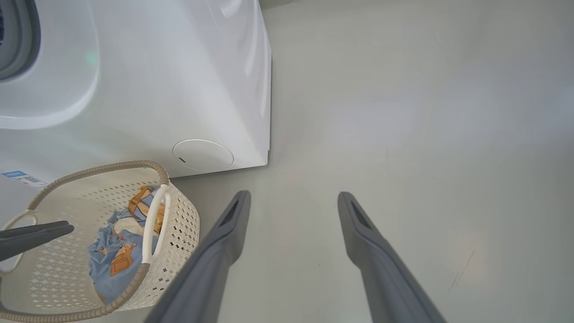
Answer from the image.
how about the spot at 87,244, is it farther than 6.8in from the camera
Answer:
yes
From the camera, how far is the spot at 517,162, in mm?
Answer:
357
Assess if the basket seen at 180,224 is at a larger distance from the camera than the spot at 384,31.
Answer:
no
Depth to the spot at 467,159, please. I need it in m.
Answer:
0.379
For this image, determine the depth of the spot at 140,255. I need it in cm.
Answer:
31.6
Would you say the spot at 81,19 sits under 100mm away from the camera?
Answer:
no
